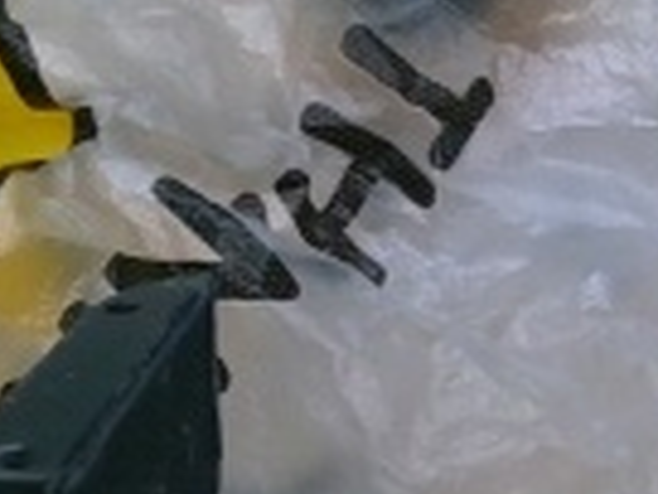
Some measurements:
Operator: Need depth of the surface at (316,288) from the camera.
A) 10 centimetres
B) 20 centimetres
C) 75 centimetres
D) 39 centimetres
Robot: B
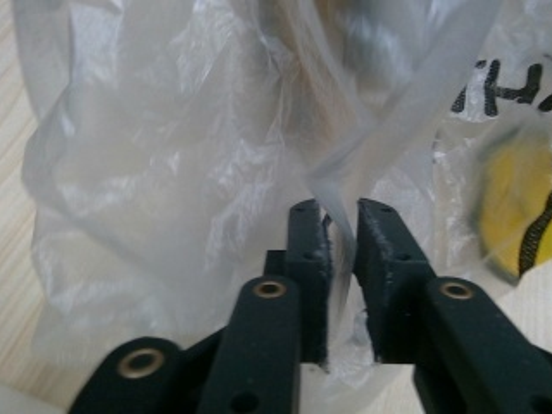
Operator: Need depth of the surface at (526,323) from the camera.
A) 7 centimetres
B) 15 centimetres
Robot: B
